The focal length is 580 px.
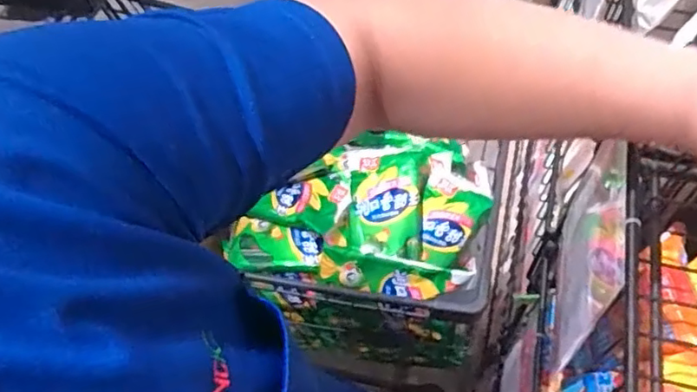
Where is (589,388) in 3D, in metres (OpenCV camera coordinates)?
(0.238, 0.191, 0.569)

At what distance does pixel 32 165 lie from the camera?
0.192m

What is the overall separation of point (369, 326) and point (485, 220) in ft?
0.743

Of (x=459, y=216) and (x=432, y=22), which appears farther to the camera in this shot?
(x=459, y=216)

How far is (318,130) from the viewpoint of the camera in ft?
1.028

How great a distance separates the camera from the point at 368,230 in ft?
2.596

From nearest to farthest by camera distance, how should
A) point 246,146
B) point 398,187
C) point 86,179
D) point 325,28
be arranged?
point 86,179 → point 246,146 → point 325,28 → point 398,187

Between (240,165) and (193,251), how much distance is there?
0.050 meters

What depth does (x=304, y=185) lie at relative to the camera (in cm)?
84.1

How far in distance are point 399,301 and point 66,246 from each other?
53.7 centimetres

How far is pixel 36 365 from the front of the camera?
0.180m

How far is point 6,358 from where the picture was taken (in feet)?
0.577

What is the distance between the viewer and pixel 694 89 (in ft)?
1.053

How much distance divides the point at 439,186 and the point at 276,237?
24.4cm

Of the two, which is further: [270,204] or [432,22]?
[270,204]

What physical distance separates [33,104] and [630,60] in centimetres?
30.3

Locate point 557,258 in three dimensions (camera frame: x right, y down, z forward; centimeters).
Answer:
(23.2, 6.9, 63.6)

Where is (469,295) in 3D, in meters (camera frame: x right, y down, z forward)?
(0.147, 0.121, 0.702)

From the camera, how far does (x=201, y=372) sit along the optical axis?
22.7 cm

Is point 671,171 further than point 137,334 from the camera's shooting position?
Yes

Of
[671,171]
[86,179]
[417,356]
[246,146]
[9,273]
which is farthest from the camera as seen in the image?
[417,356]

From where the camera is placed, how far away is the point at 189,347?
22.5 centimetres

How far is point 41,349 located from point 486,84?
26.0 cm
